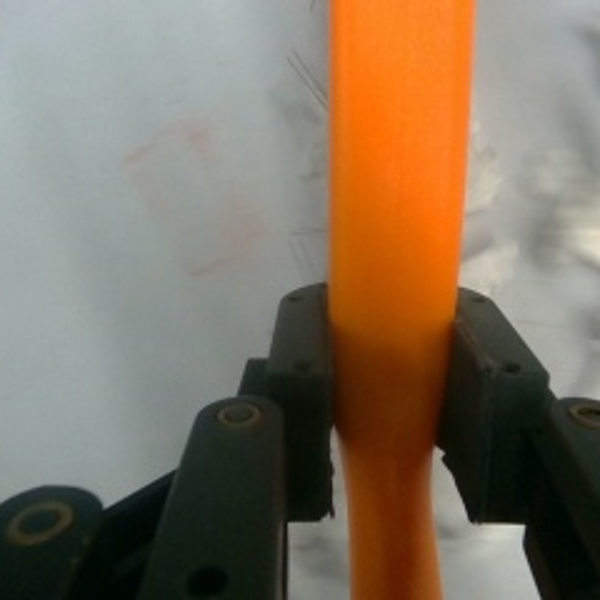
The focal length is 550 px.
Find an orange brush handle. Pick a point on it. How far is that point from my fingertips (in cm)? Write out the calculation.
Where the fingertips would meet: at (377, 331), depth ~ 11.2 cm
Orange brush handle: at (398, 38), depth ~ 7.7 cm
Ahead = object depth - fingertip depth = 7.7 - 11.2 = -3.5 cm
Right of the fingertips ~ 0.0 cm
Down from the fingertips ~ -4.4 cm
Distance = sqrt(ahead**2 + right**2 + down**2) = sqrt((-3.5)**2 + 0.0**2 + (-4.4)**2) = 5.6 cm
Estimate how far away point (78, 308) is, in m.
0.17
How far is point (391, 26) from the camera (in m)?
0.08
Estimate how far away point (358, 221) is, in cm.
8.4
